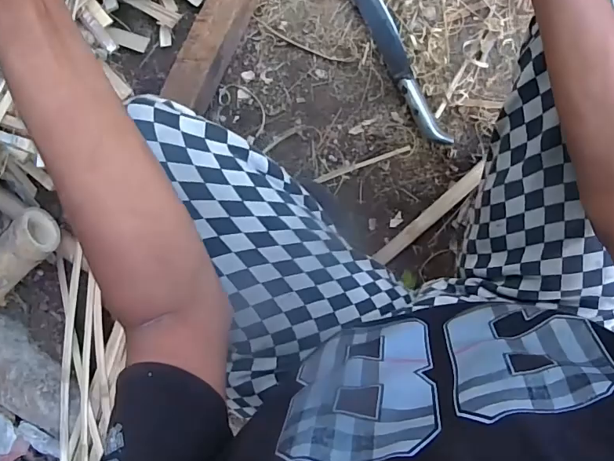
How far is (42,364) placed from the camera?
745mm

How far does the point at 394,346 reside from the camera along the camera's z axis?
364mm

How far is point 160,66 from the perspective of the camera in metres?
0.754

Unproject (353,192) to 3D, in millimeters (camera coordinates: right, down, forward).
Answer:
(70, -58, 729)

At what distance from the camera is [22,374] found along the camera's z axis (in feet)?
2.373

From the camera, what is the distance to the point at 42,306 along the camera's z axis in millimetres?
786

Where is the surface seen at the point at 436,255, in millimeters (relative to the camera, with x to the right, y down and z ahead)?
(193, 41, 708)

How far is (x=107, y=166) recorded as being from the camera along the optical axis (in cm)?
26.9

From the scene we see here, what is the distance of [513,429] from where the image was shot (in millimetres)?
216

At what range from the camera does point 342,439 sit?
262 millimetres

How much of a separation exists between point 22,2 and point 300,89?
56.0 centimetres

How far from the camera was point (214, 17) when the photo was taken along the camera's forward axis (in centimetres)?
68.4

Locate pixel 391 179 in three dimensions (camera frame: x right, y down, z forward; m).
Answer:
(0.127, -0.076, 0.716)

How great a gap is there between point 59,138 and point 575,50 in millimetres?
363
